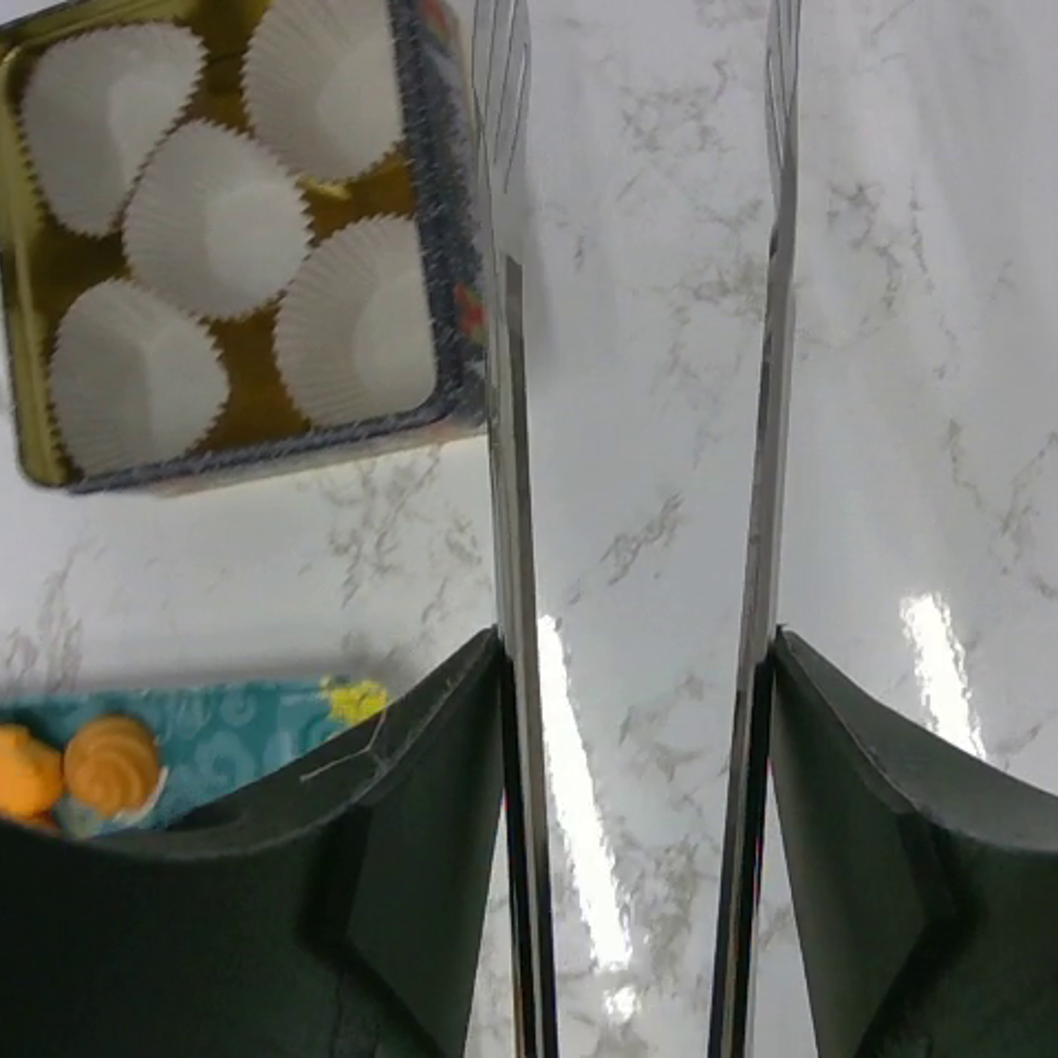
- Looking through the camera, how would the orange cookie seen at (109, 759) have to move, left/right, up/down and forward/back, to end up at the teal floral tray seen at (225, 737)?
Options: right: 47 mm, up: 9 mm, forward: 2 mm | left: 47 mm, up: 9 mm, forward: 2 mm
- right: 47 mm, up: 9 mm, forward: 2 mm
- Fingers open to 25 mm. Is the orange cookie too wide for them?
Options: Yes | No
- Yes
